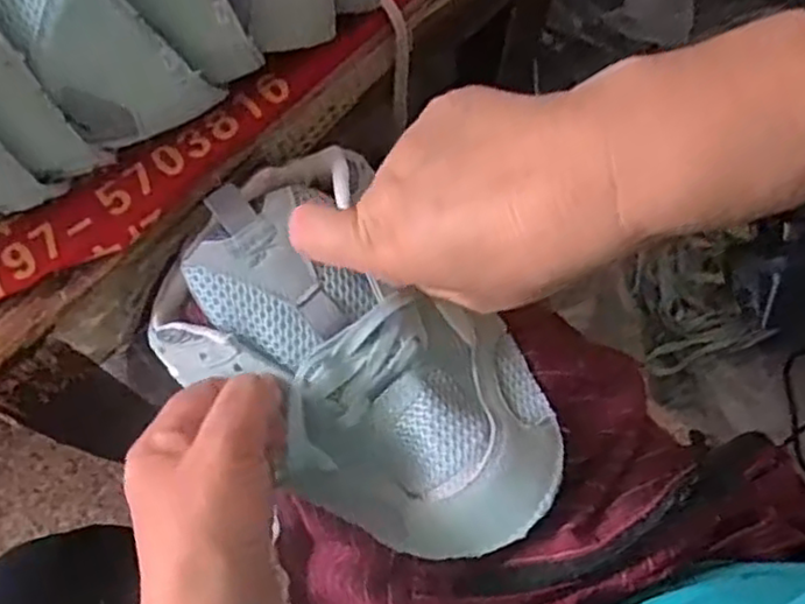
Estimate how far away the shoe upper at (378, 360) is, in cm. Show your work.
Endpoints: (212, 193), (510, 545)
Real size ≈ 21.7 cm
Size in pixels = √((510 - 212)² + (545 - 193)²) = 461 px
Focal length ≈ 780 px
Depth = focal length · real size / size in pixels = 780 · 21.7 / 461 = 36.7 cm
